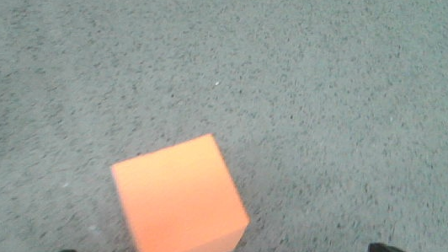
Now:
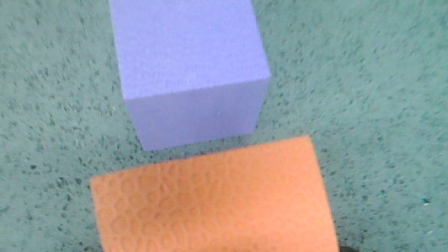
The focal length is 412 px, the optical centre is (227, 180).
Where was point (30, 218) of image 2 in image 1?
out of view
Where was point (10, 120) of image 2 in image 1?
out of view
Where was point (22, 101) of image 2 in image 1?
out of view
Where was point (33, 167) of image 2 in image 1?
out of view
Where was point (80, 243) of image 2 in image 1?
out of view
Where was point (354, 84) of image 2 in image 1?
[48, 143]
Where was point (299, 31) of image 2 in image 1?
[6, 103]
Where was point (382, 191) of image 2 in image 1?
[60, 229]
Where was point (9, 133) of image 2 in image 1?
out of view
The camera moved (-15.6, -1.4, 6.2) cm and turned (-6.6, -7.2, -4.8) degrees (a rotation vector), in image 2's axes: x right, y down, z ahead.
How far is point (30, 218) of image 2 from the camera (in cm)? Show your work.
In image 1: out of view, so can't triangulate
Estimated depth ≈ 20.3 cm
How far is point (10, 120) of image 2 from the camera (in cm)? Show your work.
In image 1: out of view, so can't triangulate
Estimated depth ≈ 21.7 cm
